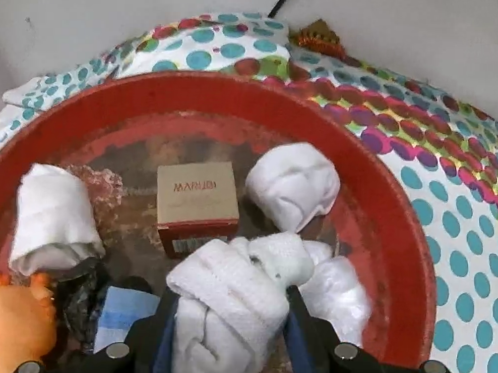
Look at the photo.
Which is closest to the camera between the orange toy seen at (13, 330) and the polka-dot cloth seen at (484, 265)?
the orange toy
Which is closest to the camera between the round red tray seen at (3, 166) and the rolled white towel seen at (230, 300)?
the rolled white towel
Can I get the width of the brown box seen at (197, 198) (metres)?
0.044 m
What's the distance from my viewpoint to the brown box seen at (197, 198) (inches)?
6.5 in
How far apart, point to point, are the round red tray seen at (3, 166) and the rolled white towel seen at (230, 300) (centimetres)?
20.2 cm
